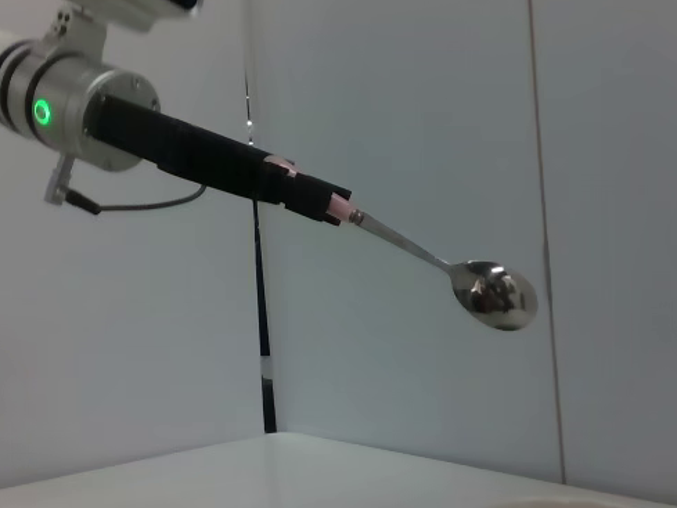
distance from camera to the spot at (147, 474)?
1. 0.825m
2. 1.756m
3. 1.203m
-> 1. 0.825m
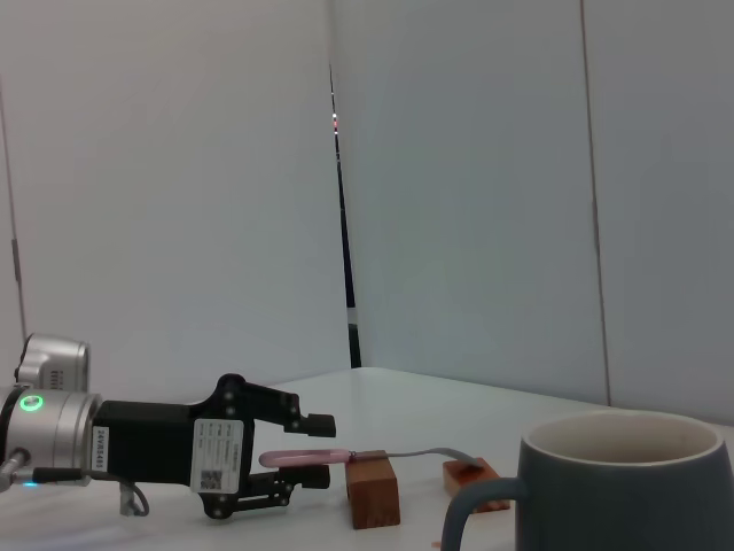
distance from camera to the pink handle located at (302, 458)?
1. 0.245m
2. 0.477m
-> 2. 0.477m
